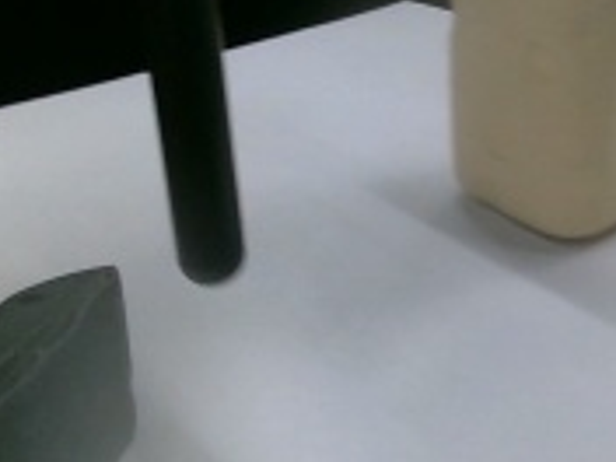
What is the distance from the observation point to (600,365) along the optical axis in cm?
24.1

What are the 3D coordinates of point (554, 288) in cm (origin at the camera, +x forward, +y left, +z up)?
(28.0, -9.4, -2.2)

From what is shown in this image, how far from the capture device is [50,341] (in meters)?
0.078

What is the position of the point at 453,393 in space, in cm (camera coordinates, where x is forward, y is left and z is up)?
(24.0, -4.7, -5.2)

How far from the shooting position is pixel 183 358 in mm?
274

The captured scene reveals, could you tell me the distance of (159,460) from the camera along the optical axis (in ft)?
0.774

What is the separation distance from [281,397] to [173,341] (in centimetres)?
5.4

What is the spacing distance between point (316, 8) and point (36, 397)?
81.1cm

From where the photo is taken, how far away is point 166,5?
0.527 feet

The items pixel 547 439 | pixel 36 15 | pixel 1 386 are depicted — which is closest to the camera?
pixel 1 386

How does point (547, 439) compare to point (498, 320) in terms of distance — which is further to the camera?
point (498, 320)

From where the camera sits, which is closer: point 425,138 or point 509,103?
point 509,103

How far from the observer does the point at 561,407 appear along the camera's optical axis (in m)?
0.228

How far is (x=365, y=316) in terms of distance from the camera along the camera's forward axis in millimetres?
280

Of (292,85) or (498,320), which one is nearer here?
(498,320)

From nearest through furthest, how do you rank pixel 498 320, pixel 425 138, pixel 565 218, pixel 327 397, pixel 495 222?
pixel 327 397 < pixel 498 320 < pixel 565 218 < pixel 495 222 < pixel 425 138

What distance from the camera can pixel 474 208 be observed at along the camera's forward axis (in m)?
0.337

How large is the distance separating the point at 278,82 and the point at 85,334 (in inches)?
16.95

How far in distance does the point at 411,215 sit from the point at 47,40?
19.01 inches

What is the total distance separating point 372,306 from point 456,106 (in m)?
0.095

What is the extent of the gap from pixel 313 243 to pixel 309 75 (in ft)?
0.682

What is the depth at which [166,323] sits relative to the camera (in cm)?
29.4

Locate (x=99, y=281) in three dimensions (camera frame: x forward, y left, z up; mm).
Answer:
(88, 22, -6)
